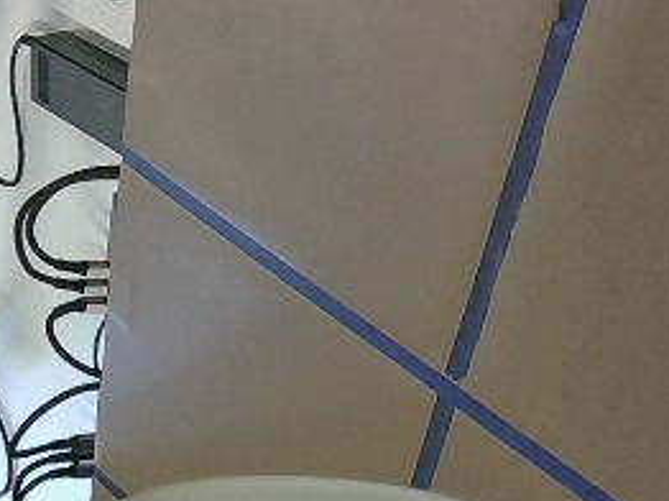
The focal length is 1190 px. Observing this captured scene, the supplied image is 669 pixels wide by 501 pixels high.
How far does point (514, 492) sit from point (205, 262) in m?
0.205

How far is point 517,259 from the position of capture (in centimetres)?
48.1

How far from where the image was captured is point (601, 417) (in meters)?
0.472

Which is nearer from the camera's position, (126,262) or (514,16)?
(514,16)

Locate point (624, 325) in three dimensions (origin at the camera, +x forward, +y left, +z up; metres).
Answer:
(0.454, -0.106, -0.028)

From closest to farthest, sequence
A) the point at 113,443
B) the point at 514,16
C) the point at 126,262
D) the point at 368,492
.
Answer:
the point at 368,492
the point at 514,16
the point at 126,262
the point at 113,443

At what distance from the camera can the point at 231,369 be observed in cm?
63.6

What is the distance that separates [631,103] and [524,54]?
0.152 feet

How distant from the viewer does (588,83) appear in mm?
438

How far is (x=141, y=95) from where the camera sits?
0.624 metres

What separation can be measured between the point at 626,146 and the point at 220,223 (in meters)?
0.236

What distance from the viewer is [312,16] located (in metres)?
0.523

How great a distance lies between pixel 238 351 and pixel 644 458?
23.4cm

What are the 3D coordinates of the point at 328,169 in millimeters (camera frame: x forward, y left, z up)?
(542, 3, 36)

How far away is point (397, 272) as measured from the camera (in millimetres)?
528

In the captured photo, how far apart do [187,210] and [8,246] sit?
35.6 cm

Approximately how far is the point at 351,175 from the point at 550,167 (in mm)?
104

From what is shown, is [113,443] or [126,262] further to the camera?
[113,443]

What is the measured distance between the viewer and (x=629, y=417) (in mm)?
464

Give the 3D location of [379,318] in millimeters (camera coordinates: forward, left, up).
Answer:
(545, -20, -31)

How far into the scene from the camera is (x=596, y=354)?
0.466 m

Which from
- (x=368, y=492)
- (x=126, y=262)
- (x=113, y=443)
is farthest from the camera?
(x=113, y=443)

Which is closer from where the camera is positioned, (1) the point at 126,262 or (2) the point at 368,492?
(2) the point at 368,492
